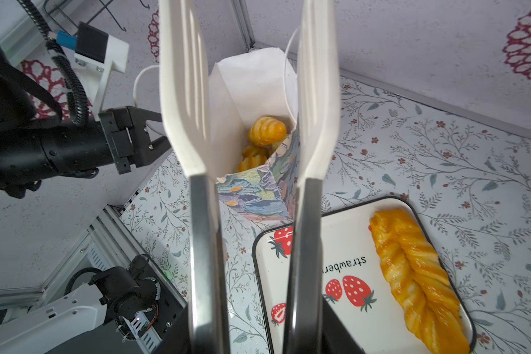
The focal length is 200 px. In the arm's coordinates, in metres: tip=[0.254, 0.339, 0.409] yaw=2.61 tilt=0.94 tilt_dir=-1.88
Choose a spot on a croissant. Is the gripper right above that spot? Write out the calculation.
Croissant: pixel (415, 274)
Spot straight below the gripper: (256, 293)
Offset right in the picture ≈ 0.194 m
Offset up in the picture ≈ 0.010 m
Picture right, in the arm's axes = (cos(yaw), sin(yaw)) = (cos(2.61), sin(2.61)) = (-0.862, 0.507)
Picture up, in the arm's axes = (-sin(yaw), cos(yaw)) = (-0.507, -0.862)
Move = offset right × picture right + offset up × picture up = 0.194 × (-0.862, 0.507) + 0.010 × (-0.507, -0.862) = (-0.172, 0.090) m
Target = tip + move = (0.254, 0.339) + (-0.172, 0.090) = (0.082, 0.429) m
Distance to move = √((-0.172)² + 0.090²) = 0.194 m
Lined up (within 0.02 m)? 0.194 ≥ 0.02, so no
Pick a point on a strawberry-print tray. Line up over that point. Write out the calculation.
Strawberry-print tray: pixel (356, 287)
Spot straight below the gripper: (256, 293)
Offset right in the picture ≈ 0.094 m
Offset up in the picture ≈ -0.010 m, ignoring height (the point only appears above the landing spot because of the viewpoint)
Picture right, in the arm's axes = (cos(yaw), sin(yaw)) = (cos(2.61), sin(2.61)) = (-0.862, 0.507)
Picture up, in the arm's axes = (-sin(yaw), cos(yaw)) = (-0.507, -0.862)
Move = offset right × picture right + offset up × picture up = 0.094 × (-0.862, 0.507) + (-0.010) × (-0.507, -0.862) = (-0.076, 0.056) m
Target = tip + move = (0.254, 0.339) + (-0.076, 0.056) = (0.178, 0.395) m
Distance to move = √((-0.076)² + 0.056²) = 0.094 m
Lined up to begin with (within 0.02 m)? 0.094 ≥ 0.02, so no
